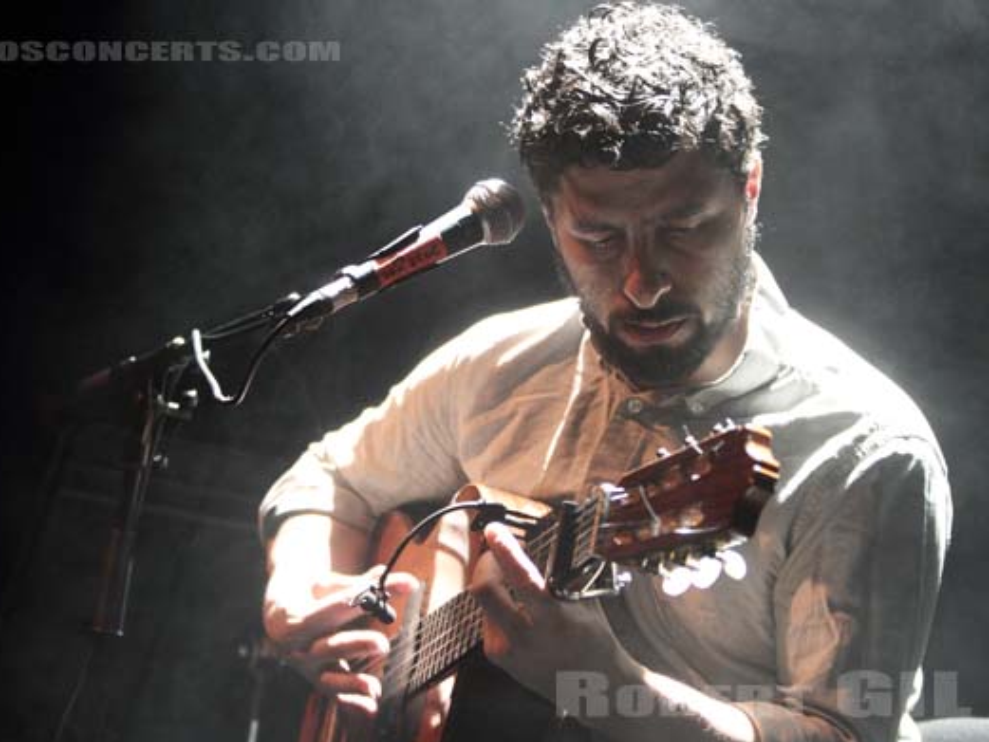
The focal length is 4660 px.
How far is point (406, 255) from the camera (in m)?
2.883
